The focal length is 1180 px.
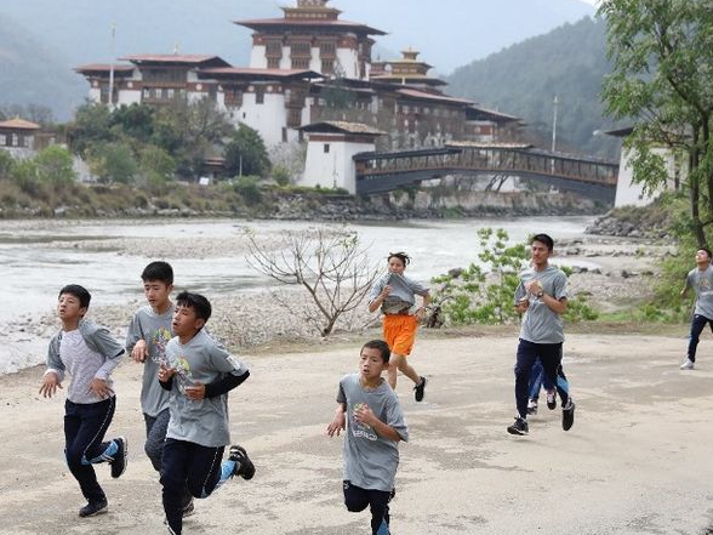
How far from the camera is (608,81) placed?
16817mm

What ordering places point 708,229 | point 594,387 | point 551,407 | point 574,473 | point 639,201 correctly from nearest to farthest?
point 574,473
point 551,407
point 594,387
point 708,229
point 639,201

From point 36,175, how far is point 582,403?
54.0m

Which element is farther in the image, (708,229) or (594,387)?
(708,229)

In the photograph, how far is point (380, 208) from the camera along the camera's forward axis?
79451 millimetres

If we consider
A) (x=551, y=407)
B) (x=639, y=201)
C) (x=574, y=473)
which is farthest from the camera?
(x=639, y=201)

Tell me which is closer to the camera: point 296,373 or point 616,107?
point 296,373

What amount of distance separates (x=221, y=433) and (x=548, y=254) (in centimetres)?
362

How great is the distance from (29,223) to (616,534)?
48.9 m

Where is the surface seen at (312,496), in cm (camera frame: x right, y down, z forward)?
(-26, 133, 687)

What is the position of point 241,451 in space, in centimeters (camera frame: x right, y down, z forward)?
(-59, 95, 606)

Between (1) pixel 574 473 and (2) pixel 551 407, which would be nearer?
(1) pixel 574 473

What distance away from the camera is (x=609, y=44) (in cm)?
1660

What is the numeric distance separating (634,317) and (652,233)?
6.16 m

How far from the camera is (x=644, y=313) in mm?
19945

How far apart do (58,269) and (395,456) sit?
96.1ft

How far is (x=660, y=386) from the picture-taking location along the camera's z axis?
36.6 ft

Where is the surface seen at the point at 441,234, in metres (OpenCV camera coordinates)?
(4.24, -1.62, 58.75)

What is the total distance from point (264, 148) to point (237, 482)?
233 ft

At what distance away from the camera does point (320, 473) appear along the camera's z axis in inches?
292

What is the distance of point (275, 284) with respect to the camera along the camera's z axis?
1233 inches

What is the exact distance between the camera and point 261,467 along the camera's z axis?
756 centimetres

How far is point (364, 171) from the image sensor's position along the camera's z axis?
78.1 m
